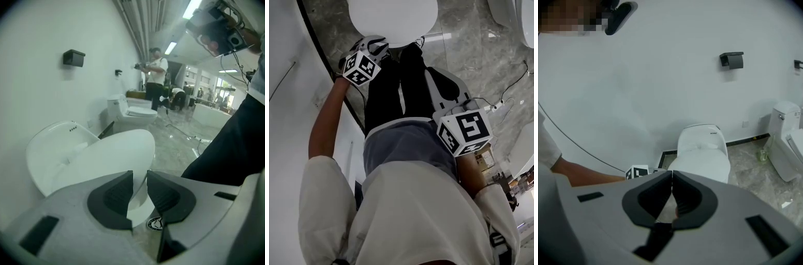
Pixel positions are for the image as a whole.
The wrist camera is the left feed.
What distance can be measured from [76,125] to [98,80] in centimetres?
85.9

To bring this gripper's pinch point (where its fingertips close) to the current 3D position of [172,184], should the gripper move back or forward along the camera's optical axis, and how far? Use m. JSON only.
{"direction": "back", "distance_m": 0.046}

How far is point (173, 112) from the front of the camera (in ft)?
9.52

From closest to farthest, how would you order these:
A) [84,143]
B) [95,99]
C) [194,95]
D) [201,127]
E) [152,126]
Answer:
[84,143], [95,99], [152,126], [201,127], [194,95]

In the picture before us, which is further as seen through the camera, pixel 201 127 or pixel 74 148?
pixel 201 127

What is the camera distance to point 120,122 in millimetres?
1127

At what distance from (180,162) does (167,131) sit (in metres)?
0.77

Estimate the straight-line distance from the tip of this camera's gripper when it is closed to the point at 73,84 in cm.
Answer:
89.5

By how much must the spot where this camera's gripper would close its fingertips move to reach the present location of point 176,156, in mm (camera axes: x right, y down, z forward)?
(573, 275, 834)

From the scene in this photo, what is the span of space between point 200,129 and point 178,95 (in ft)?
5.83

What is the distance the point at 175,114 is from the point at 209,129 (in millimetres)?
1298

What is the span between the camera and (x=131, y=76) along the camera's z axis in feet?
7.94

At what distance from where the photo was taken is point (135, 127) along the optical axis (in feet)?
3.91

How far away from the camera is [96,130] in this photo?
1097 millimetres

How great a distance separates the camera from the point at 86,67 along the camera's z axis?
65.0cm

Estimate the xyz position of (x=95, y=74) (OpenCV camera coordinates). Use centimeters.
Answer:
(-48.7, -73.1, 82.1)

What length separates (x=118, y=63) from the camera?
133.6 cm

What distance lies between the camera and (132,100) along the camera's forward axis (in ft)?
5.74

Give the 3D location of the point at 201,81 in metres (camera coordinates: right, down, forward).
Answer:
(4.079, -3.107, 3.175)

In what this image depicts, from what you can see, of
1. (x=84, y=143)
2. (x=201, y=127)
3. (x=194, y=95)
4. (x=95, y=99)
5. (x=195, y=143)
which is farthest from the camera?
(x=194, y=95)

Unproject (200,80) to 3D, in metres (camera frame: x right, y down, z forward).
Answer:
(4.010, -3.165, 3.180)

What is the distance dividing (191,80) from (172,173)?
550.9 cm

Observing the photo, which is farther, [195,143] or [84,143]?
[195,143]

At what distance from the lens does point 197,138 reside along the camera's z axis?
127.7 cm

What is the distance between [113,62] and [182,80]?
4705 millimetres

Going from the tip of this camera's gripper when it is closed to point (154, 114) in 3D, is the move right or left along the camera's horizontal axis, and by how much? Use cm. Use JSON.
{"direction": "right", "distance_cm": 28.1}

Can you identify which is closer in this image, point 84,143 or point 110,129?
point 84,143
